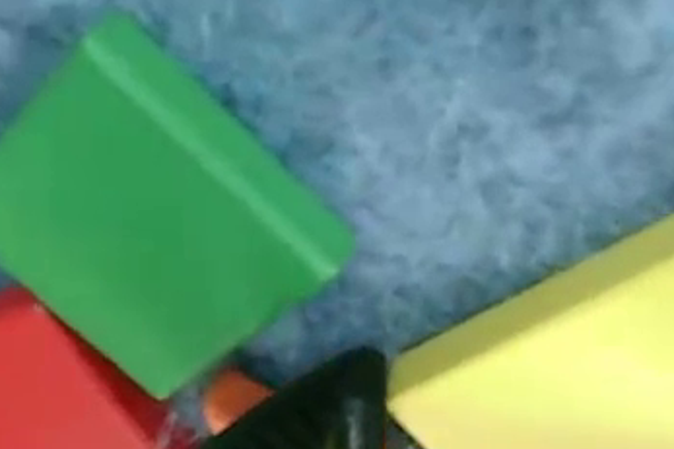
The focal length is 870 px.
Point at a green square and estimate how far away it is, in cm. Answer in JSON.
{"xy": [127, 199], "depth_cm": 9.5}
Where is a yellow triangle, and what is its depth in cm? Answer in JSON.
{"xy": [622, 409], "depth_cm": 10.3}
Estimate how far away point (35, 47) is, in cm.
9.8
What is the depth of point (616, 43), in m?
0.087
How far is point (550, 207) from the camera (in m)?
0.099
